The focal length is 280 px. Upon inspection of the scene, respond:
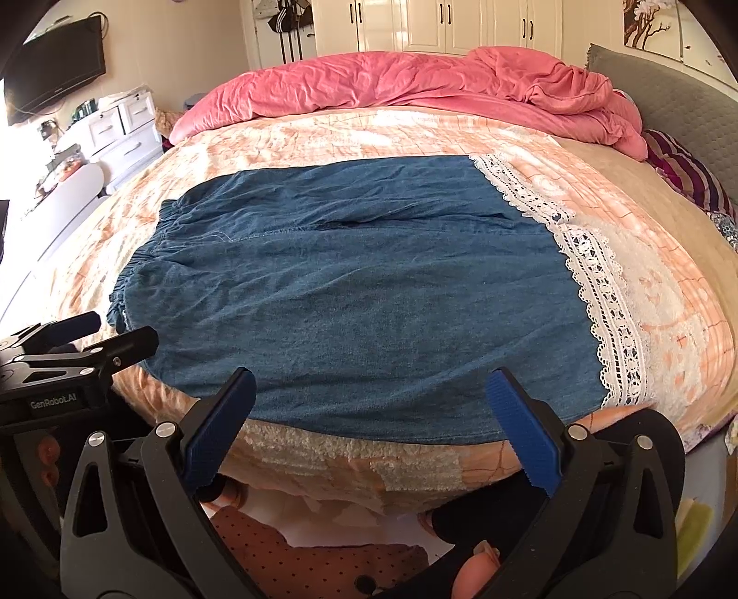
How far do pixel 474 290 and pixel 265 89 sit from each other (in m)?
0.936

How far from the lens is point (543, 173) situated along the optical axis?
372 millimetres

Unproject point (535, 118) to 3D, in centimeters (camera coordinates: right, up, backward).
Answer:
(49.6, 52.1, -61.4)

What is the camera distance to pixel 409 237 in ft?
0.799

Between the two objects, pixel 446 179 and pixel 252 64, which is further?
pixel 252 64

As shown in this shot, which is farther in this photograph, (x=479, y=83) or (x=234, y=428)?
(x=479, y=83)

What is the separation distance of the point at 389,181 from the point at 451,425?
0.292 m

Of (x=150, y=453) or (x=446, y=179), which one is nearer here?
(x=150, y=453)

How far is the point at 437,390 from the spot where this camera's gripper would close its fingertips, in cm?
5.5

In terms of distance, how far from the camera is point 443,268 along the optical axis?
0.721 ft

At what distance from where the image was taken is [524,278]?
0.210m

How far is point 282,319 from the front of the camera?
199mm

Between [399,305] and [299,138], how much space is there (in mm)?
501

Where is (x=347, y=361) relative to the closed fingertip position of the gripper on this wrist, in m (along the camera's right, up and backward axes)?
(-0.015, -0.007, -0.048)

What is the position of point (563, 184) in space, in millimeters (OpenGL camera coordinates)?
(314, 177, -353)

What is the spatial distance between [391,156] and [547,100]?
2.060 feet

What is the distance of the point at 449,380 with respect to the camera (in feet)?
0.533

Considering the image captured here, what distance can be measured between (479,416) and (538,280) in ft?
0.421

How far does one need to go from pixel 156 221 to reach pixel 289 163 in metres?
0.242

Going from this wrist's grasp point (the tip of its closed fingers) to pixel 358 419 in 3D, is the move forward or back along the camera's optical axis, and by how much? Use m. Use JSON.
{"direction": "forward", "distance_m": 0.024}

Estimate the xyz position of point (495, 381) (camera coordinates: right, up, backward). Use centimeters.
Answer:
(5.0, -3.4, -9.9)

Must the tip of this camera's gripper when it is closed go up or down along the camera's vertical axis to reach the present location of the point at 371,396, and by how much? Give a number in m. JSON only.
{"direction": "down", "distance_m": 0.025}

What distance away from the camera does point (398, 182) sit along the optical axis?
1.111 ft

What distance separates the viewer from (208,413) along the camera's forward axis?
72 mm

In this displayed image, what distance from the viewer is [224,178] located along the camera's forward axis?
34.3 cm

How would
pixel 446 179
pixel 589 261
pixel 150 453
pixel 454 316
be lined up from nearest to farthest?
pixel 150 453 < pixel 454 316 < pixel 589 261 < pixel 446 179

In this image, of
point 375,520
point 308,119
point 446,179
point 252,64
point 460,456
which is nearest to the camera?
point 460,456
